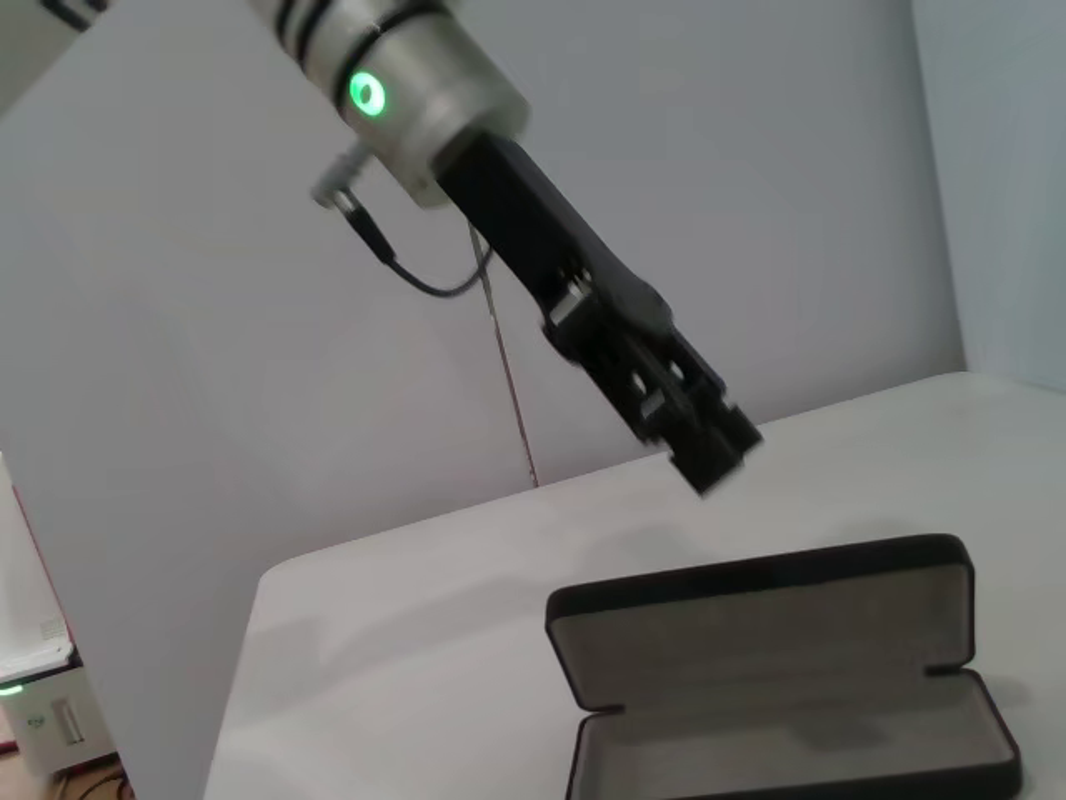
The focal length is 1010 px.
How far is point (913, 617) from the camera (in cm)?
38.4
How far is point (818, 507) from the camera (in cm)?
63.5
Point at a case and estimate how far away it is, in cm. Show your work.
Position in the image: (801, 675)
Opposite edges: (593, 713), (961, 667)
Size in the image = sqrt((961 - 593)^2 + (713 - 667)^2) = 371 px
Real size ≈ 15.2 cm
Depth = focal length * real size / size in the image = 1010 * 15.2 / 371 = 41.4 cm
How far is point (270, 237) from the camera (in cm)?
74.7
